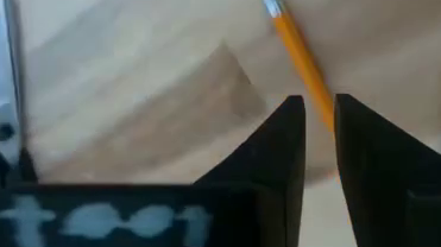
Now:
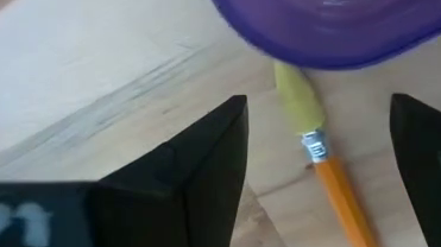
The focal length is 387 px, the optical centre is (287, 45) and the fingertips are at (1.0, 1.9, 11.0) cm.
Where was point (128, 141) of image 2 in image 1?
[140, 22]
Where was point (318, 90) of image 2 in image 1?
out of view
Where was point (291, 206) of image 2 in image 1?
[262, 60]
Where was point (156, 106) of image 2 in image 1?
out of view
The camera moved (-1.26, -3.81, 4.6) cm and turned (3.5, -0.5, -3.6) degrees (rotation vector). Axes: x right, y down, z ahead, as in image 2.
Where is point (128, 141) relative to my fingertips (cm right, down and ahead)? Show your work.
Match in image 1: (140, 22)
Lens distortion: small
With the camera's turn undone = (140, 22) rotated by (-3.5, 0.5, 3.6) degrees = (145, 37)
Disparity in y = 37 − 141 = -104 px
Pixels from centre = 37 − 45 = -8 px
Depth = (focal length × move down − pixels from centre × move ahead) ÷ disparity = (387 × (-3.81) − (-8) × 4.6) ÷ (-104) = (-1474.47 − (-36.8)) ÷ (-104) = -1437.67 ÷ (-104) = 13.8 cm
Right of the camera = (x − centre x) × depth ÷ focal length = (128 − 287) × 13.8 ÷ 387 = -5.7 cm
Down from the camera = (y − centre y) × depth ÷ focal length = (141 − 45) × 13.8 ÷ 387 = 3.4 cm
Offset = (right, down, depth) − fingertips = (-5.7, 3.4, 13.8) − (1.0, 1.9, 11.0) = (-6.7, 1.5, 2.8) cm
If I closed now, would that point be between the fingertips? no
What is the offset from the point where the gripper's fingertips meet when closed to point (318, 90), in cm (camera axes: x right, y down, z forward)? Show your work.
Match in image 1: out of view, so can't triangulate
Estimated depth ≈ 11.6 cm
Right of the camera = (x − centre x) × depth ÷ focal length = (318 − 287) × 11.6 ÷ 387 = 0.9 cm
Down from the camera = (y − centre y) × depth ÷ focal length = (90 − 45) × 11.6 ÷ 387 = 1.3 cm
Offset = (right, down, depth) − fingertips = (0.9, 1.3, 11.6) − (1.0, 1.9, 11.0) = (-0.1, -0.6, 0.6) cm
If I closed now, would that point be between the fingertips? maybe
